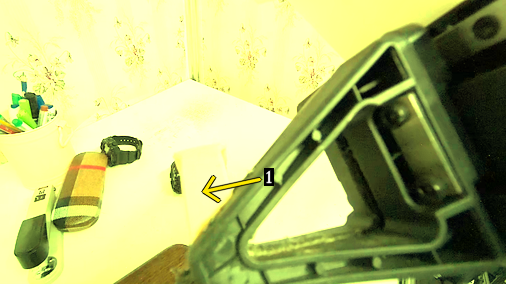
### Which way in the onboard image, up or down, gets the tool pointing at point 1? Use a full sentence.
To line up on point 1, the camera view shows the gripper should go up.

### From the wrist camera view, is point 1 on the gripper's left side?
Yep.

